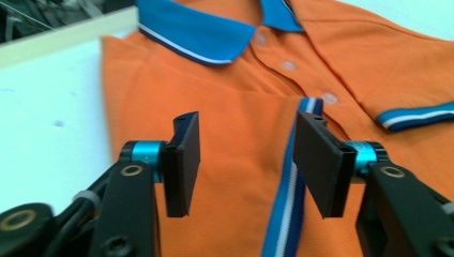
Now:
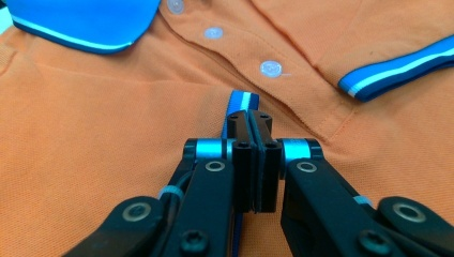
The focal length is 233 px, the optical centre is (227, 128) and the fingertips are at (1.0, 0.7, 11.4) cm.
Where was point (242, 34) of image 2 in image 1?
[310, 71]
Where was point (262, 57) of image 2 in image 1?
[324, 89]
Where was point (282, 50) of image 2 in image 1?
[337, 87]
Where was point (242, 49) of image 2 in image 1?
[310, 81]
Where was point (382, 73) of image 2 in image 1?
[408, 116]
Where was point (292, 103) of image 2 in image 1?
[344, 124]
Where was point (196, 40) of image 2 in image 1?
[276, 68]
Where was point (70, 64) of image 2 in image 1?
[180, 67]
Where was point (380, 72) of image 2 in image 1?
[406, 115]
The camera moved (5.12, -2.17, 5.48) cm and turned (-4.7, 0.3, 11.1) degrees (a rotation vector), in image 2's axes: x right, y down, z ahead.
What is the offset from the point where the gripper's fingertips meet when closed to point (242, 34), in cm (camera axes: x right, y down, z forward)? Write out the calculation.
Same point in image 1: (310, 71)
Lens distortion: small
Corrected for the turn = (310, 71) rotated by (4.7, -0.3, -11.1) degrees = (296, 35)
Shift in x = 296 - 242 = 54 px
Pixels from centre = 296 - 227 = 69 px
Depth = (focal length · move right - pixels from centre · move ahead) / shift = (233 · 5.12 - 69 · 5.48) / 54 = (1192.96 - 378.12) / 54 = 814.84 / 54 = 15.1 cm
Right of the camera = (x - centre x) · depth / focal length = (242 - 227) · 15.1 / 233 = 1.0 cm
Down from the camera = (y - centre y) · depth / focal length = (34 - 128) · 15.1 / 233 = -6.1 cm
From the fingertips = (right, down, depth) - fingertips = (1.0, -6.1, 15.1) - (1.0, 0.7, 11.4) = (0.0, -6.8, 3.7) cm
Would closing now pinch that exact spot? no
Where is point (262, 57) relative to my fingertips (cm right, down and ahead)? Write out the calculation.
Same point in image 1: (324, 89)
Lens distortion: small
Corrected for the turn = (324, 89) rotated by (4.7, -0.3, -11.1) degrees = (313, 51)
Shift in x = 313 - 262 = 51 px
Pixels from centre = 313 - 227 = 86 px
Depth = (focal length · move right - pixels from centre · move ahead) / shift = (233 · 5.12 - 86 · 5.48) / 51 = (1192.96 - 471.28) / 51 = 721.68 / 51 = 14.2 cm
Right of the camera = (x - centre x) · depth / focal length = (262 - 227) · 14.2 / 233 = 2.1 cm
Down from the camera = (y - centre y) · depth / focal length = (57 - 128) · 14.2 / 233 = -4.3 cm
From the fingertips = (right, down, depth) - fingertips = (2.1, -4.3, 14.2) - (1.0, 0.7, 11.4) = (1.1, -5.0, 2.8) cm
Would closing now pinch that exact spot? no
